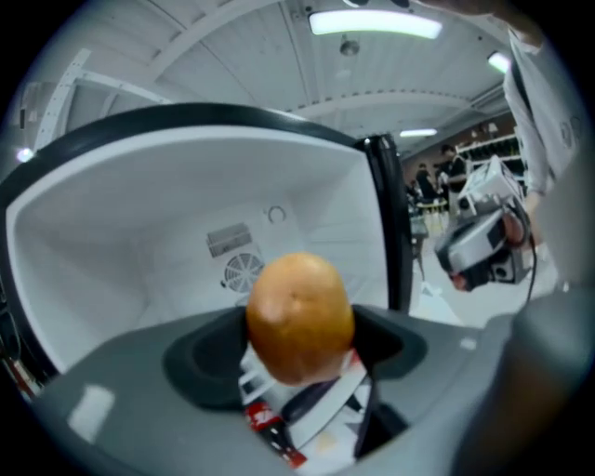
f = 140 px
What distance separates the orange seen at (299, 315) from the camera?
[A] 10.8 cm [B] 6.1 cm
[B] 6.1 cm
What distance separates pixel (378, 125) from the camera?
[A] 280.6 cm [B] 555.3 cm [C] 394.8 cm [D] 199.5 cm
[A] 280.6 cm
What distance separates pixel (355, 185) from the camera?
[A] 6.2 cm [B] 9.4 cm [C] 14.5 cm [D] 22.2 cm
[D] 22.2 cm
